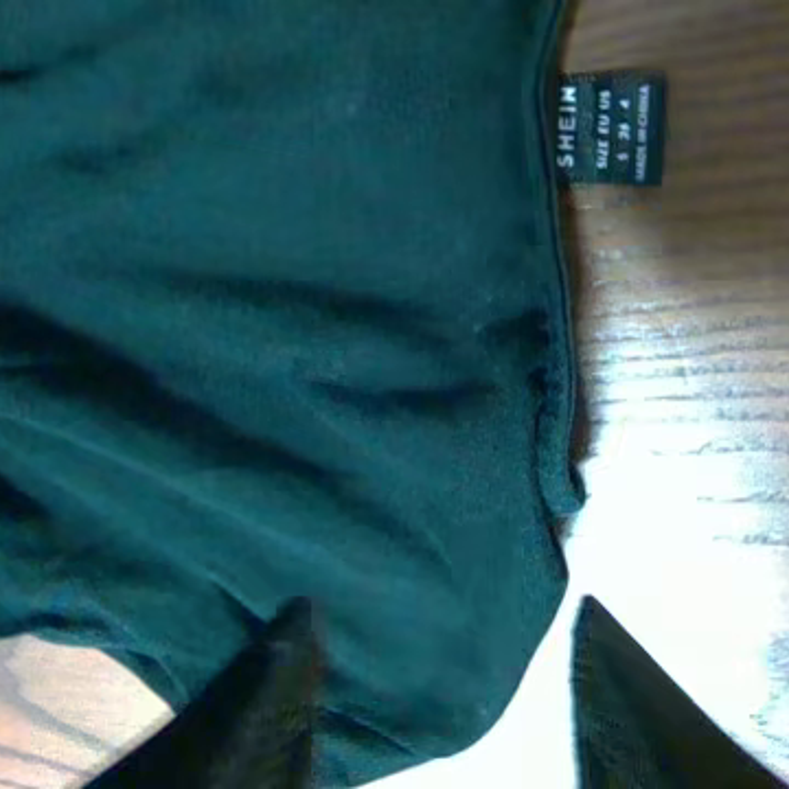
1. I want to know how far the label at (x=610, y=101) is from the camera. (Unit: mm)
approx. 138 mm
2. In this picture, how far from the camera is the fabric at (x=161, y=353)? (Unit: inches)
approx. 7.2 in
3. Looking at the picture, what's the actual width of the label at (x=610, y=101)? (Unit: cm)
approx. 2.2 cm
